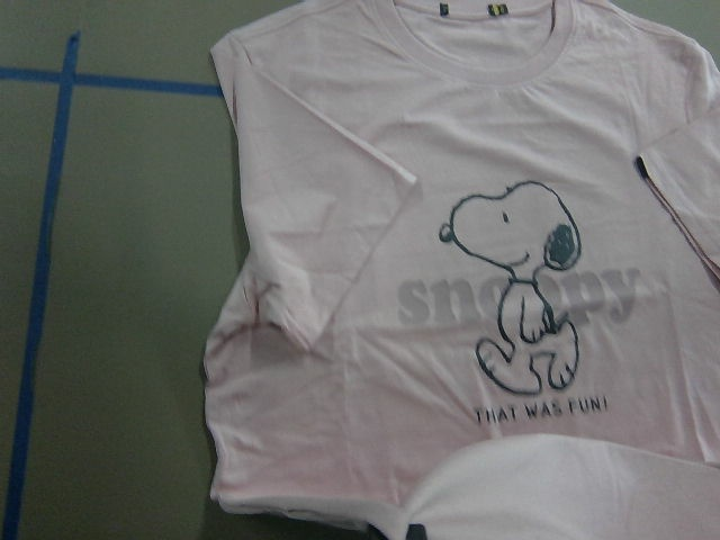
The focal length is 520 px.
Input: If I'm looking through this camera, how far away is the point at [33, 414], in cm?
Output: 36
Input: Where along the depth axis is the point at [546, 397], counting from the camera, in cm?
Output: 41
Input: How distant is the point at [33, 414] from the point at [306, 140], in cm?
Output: 29
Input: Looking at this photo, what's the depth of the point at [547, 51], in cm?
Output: 48
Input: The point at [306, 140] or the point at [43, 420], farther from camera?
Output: point at [306, 140]
